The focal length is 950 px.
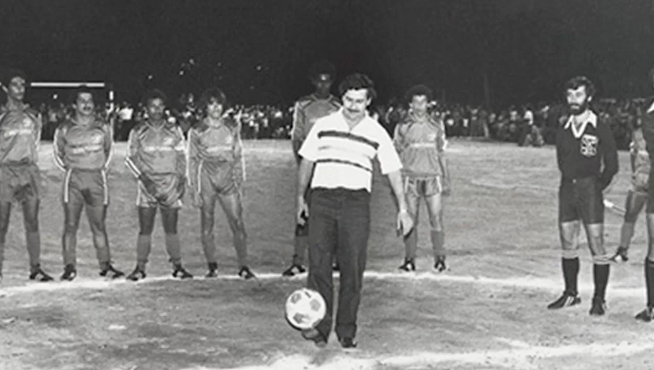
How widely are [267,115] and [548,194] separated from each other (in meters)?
30.6

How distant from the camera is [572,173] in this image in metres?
7.63

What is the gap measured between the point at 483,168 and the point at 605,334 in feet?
57.2

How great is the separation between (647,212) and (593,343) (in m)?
1.32

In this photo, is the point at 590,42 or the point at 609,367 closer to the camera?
the point at 609,367

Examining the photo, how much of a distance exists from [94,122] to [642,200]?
5782mm

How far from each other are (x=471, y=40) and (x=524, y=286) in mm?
45726

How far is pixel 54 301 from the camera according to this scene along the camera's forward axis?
26.6 ft

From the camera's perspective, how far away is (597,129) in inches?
298

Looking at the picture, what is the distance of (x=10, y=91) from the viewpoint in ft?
29.2

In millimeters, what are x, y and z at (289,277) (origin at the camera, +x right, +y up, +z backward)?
(-370, -919, -9358)

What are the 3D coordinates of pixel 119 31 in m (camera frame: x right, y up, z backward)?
(-11.08, 8.25, -50.89)

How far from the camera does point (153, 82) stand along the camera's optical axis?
181ft

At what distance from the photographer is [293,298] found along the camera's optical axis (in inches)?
255

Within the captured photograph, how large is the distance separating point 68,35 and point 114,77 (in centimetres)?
541

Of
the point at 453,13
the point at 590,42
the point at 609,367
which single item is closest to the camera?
the point at 609,367

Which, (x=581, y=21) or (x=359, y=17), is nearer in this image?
(x=581, y=21)

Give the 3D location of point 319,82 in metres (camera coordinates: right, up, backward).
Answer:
(-0.08, 1.02, -9.37)

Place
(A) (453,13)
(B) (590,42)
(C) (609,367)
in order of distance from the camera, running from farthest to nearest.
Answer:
(A) (453,13), (B) (590,42), (C) (609,367)

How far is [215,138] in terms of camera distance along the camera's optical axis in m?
9.12

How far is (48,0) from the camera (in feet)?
140

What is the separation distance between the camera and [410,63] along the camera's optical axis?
182ft

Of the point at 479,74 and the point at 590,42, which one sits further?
the point at 479,74
